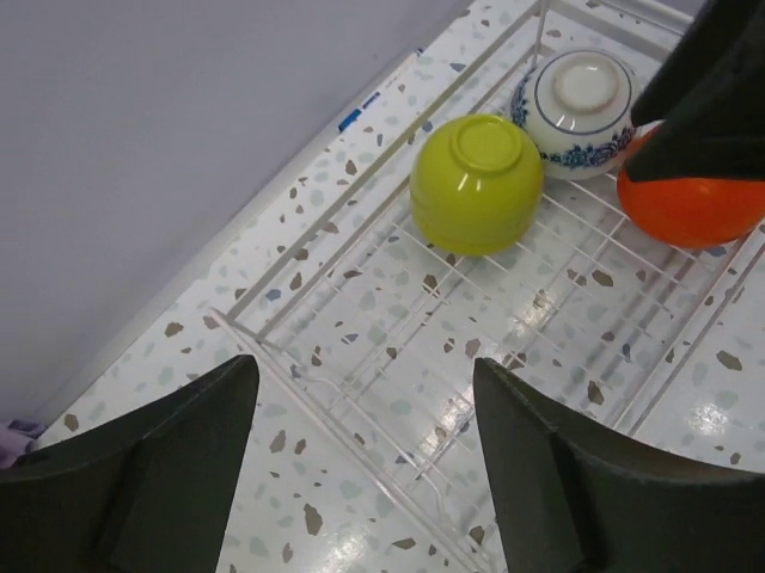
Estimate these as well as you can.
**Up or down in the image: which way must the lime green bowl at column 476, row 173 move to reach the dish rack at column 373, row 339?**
Down

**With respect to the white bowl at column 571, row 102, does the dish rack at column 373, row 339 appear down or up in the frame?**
Down

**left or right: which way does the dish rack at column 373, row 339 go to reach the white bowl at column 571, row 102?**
Right

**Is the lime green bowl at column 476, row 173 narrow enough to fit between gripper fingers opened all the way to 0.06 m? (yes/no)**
No

